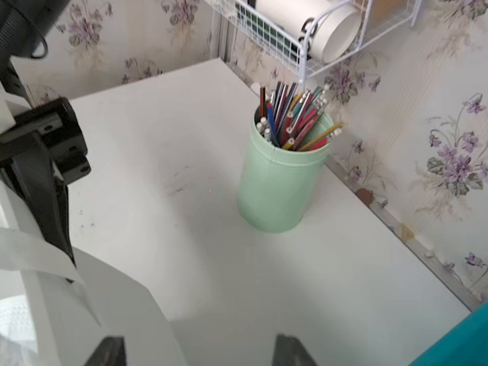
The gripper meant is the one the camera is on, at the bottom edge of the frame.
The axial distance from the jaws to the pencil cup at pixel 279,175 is 31.0 centimeters.
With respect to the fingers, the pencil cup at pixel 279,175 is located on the right.
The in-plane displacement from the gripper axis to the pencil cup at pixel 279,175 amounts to 10.4 centimeters right and 11.8 centimeters down.
